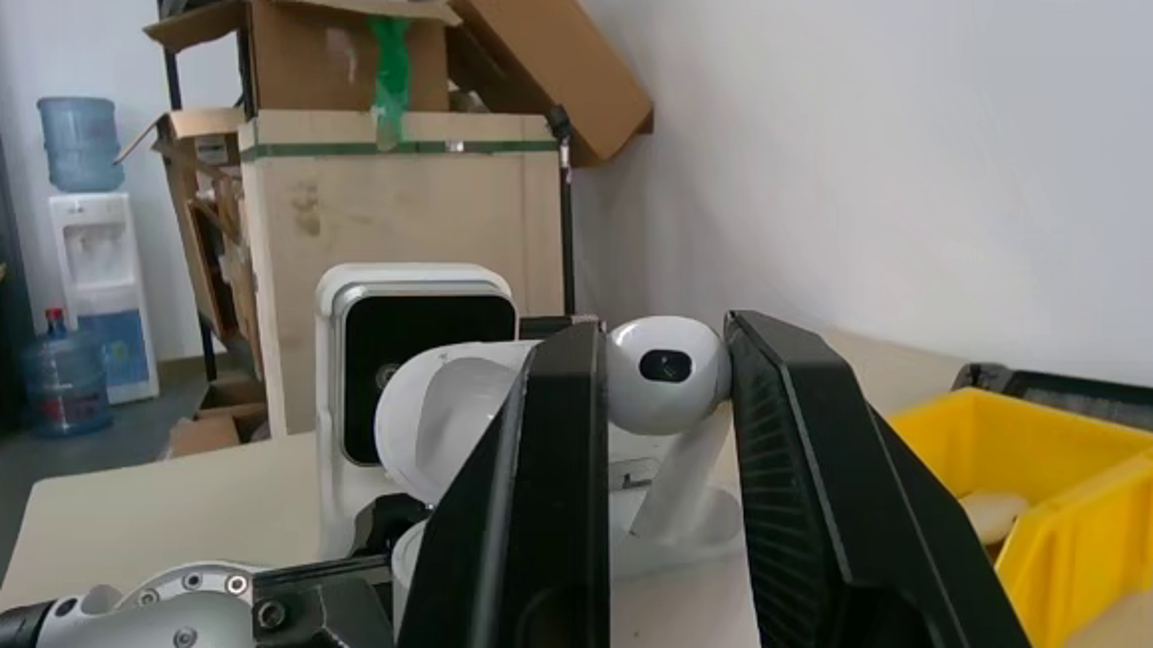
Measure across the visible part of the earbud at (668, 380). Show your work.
True span: about 1.5 cm
Opposite edges: (668, 317), (668, 434)
Span in pixels = 434 - 317 = 117 px
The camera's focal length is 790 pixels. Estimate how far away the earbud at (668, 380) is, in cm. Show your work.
Depth = focal length * true span / span in pixels = 790 * 1.5 / 117 = 10.1 cm
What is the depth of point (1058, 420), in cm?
45.8
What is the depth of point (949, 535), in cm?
6.3
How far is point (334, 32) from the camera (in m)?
0.941
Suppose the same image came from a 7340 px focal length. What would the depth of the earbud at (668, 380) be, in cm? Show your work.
Depth = focal length * true span / span in pixels = 7340 * 1.5 / 117 = 94.1 cm
